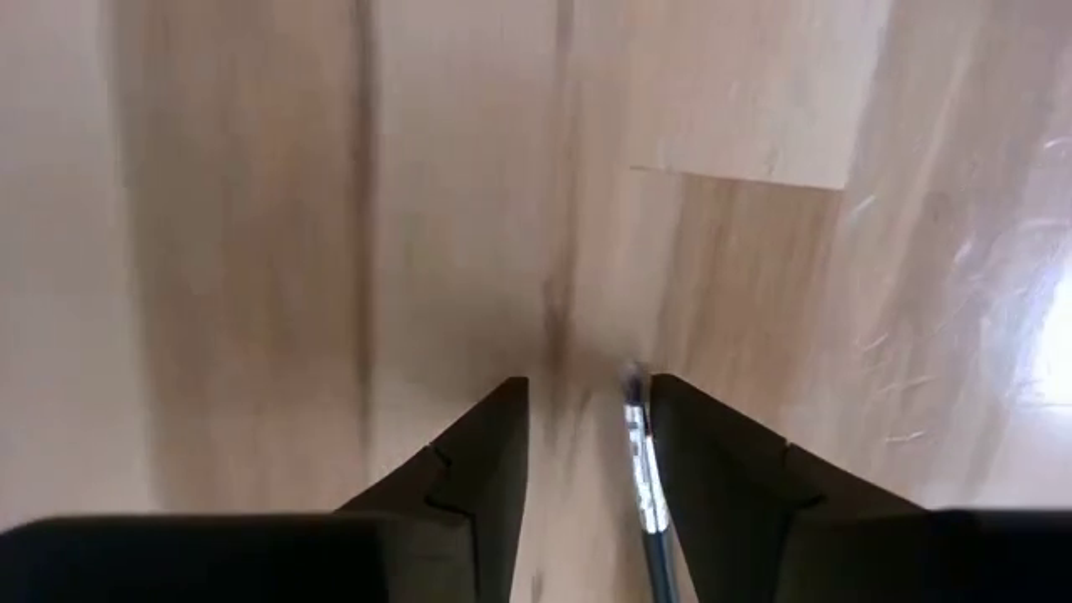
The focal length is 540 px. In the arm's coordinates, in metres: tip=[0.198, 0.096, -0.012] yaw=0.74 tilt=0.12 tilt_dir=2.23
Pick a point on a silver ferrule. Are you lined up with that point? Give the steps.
Silver ferrule: at (637, 451)
Where the gripper would land: (598, 392)
Error right in the picture ≈ 0.008 m
Error up in the picture ≈ -0.011 m
Picture right, in the arm's axes = (cos(yaw), sin(yaw)) = (cos(0.74), sin(0.74)) = (0.738, 0.674)
Picture up, in the arm's axes = (-sin(yaw), cos(yaw)) = (-0.674, 0.738)
Move = error right · picture right + error up · picture up = 0.008 · (0.738, 0.674) + (-0.011) · (-0.674, 0.738) = (0.013, -0.003) m
New position = tip + move = (0.198, 0.096) + (0.013, -0.003) = (0.211, 0.093) m
Length of the move = √(0.013² + (-0.003)²) = 0.013 m
Lined up (within 0.02 m)? 0.013 < 0.02, so yes
